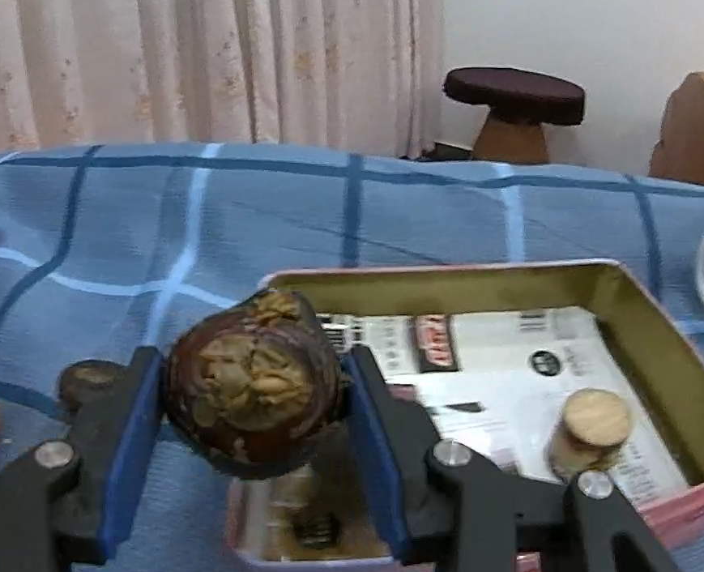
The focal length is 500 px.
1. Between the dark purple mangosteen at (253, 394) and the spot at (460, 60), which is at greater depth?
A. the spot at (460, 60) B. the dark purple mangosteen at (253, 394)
A.
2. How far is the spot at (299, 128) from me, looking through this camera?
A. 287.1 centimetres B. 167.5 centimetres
B.
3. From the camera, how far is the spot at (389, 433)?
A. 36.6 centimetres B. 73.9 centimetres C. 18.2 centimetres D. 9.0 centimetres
D.
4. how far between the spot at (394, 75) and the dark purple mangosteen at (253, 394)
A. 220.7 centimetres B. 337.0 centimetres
A.
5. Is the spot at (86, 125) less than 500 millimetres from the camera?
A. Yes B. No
B.
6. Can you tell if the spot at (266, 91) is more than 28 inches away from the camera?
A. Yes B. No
A.
